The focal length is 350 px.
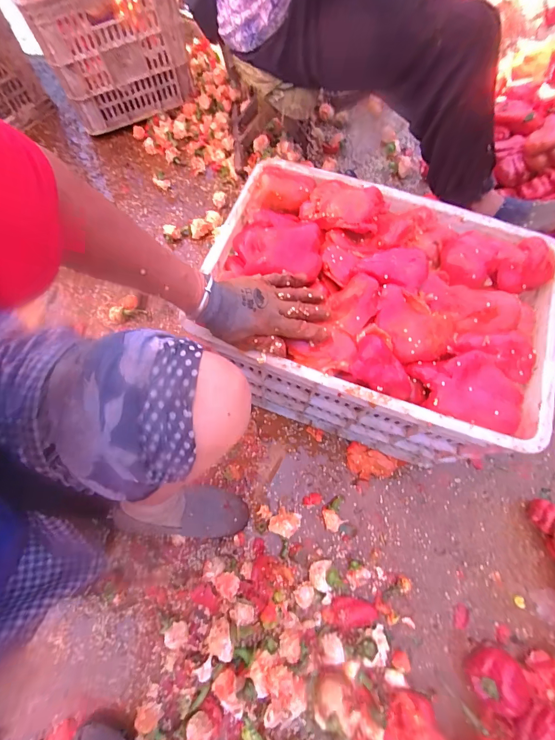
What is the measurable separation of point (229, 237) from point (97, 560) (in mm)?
480

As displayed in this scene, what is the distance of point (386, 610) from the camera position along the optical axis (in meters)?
0.622

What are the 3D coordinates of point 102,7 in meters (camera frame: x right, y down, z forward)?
(-0.437, -0.900, 0.863)

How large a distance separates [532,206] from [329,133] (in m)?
0.583

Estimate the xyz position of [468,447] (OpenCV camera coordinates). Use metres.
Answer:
(0.285, 0.117, 0.527)

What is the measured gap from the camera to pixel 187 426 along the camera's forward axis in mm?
287

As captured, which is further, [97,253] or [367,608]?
[367,608]

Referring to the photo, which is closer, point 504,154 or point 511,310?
point 511,310

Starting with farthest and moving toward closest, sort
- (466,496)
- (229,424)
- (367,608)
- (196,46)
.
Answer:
(196,46) → (466,496) → (367,608) → (229,424)

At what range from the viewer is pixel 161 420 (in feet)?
0.934

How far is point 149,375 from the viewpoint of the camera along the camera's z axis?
0.290 m

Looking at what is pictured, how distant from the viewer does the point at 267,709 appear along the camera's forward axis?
55.2 centimetres

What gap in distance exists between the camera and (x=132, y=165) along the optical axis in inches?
39.89

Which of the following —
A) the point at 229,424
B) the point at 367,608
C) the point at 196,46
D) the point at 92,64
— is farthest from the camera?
the point at 196,46

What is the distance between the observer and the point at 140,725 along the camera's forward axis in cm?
53.8

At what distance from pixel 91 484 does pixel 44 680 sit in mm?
540

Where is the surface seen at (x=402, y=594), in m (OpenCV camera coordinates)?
(0.228, 0.412, 0.635)

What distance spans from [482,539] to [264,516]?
420 millimetres

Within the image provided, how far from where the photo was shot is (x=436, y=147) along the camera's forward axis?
2.459 feet

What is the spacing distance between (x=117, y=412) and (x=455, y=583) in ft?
2.243

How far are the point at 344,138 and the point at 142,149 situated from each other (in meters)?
0.599

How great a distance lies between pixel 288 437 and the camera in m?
0.727
